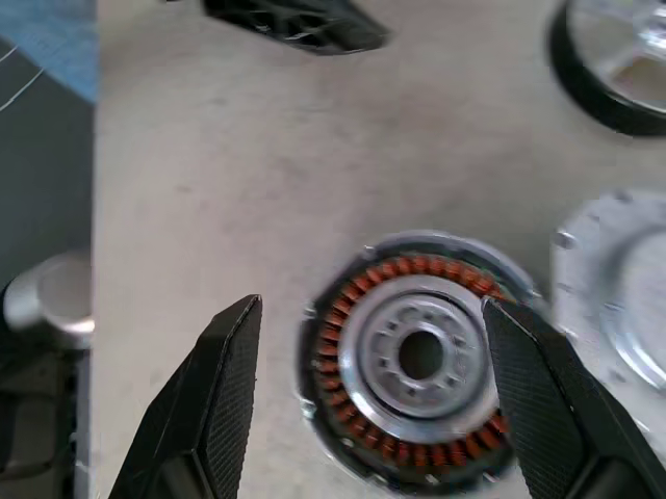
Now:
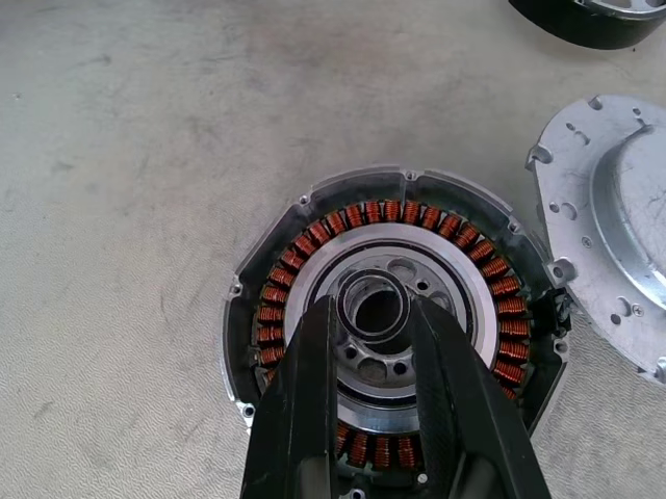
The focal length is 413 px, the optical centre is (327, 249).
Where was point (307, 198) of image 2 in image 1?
[372, 248]
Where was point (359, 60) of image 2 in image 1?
[428, 122]
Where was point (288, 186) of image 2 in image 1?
[357, 226]
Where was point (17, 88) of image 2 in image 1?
[153, 121]
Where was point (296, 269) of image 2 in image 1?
[352, 301]
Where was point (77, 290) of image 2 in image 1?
[187, 289]
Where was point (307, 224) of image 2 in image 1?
[367, 265]
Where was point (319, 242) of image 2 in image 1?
[375, 282]
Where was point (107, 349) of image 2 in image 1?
hidden
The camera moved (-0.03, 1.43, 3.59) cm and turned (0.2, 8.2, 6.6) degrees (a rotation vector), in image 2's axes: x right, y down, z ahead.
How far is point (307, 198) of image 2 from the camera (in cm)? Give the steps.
Same point in image 1: (372, 248)
Lens distortion: small
With the camera's turn undone = (372, 248) rotated by (-0.2, -8.2, -6.6) degrees = (313, 248)
Shift in y = 248 - 198 = 50 px
Pixels from centre = 248 - 249 = -1 px
Depth = (focal length * move down - pixels from centre * move ahead) / shift = (413 * 1.43 - (-1) * 3.59) / 50 = (590.59 - (-3.59)) / 50 = 594.18 / 50 = 11.9 cm
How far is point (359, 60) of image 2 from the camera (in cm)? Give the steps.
Same point in image 1: (428, 122)
Lens distortion: small
With the camera's turn undone = (428, 122) rotated by (-0.2, -8.2, -6.6) degrees = (352, 119)
Shift in y = 119 - 60 = 59 px
Pixels from centre = 119 - 249 = -130 px
Depth = (focal length * move down - pixels from centre * move ahead) / shift = (413 * 1.43 - (-130) * 3.59) / 59 = (590.59 - (-466.7)) / 59 = 1057.29 / 59 = 17.9 cm
